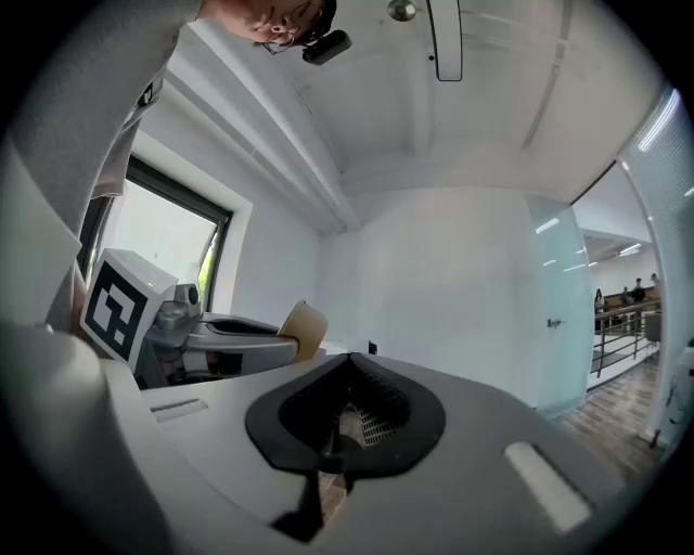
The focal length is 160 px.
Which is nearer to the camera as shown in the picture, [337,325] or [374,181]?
[337,325]

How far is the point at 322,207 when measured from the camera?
56.58 inches

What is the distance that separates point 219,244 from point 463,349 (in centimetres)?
222.6

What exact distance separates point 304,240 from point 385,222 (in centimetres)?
91.4

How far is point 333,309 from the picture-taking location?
1.75 metres

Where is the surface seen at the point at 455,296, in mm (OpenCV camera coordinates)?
(980, 226, 1336)

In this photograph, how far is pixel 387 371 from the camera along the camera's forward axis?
0.08 m

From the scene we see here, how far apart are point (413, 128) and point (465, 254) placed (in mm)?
1722

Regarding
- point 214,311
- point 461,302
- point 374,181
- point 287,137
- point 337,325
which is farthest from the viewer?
point 374,181

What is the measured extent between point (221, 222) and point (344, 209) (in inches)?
41.85

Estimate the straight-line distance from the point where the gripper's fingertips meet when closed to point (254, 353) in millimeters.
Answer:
70

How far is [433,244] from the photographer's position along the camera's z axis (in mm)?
1517

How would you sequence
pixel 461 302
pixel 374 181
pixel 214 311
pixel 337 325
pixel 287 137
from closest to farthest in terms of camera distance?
pixel 287 137 → pixel 214 311 → pixel 461 302 → pixel 337 325 → pixel 374 181

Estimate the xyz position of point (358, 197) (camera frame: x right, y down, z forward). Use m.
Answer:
(0.119, -0.952, 1.988)

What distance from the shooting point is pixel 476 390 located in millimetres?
50

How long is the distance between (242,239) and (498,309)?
216.8 cm

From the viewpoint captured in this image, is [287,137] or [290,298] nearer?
[287,137]

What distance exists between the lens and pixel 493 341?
1.11 meters

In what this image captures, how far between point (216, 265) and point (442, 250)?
197.5cm

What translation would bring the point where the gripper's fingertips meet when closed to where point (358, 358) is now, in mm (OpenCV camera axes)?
(13, 2, -10)

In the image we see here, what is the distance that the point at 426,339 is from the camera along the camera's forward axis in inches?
53.08

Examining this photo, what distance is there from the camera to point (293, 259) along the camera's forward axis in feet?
4.98

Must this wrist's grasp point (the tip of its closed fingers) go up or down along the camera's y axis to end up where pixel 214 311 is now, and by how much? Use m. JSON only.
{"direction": "down", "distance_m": 0.232}

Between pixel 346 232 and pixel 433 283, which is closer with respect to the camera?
pixel 433 283

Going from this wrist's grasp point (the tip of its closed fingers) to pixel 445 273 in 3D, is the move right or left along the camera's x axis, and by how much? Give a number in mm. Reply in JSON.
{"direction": "right", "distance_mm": 916}

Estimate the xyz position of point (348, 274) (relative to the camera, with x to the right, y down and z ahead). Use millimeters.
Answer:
(-5, 31, 1782)

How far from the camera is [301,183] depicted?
1.13m
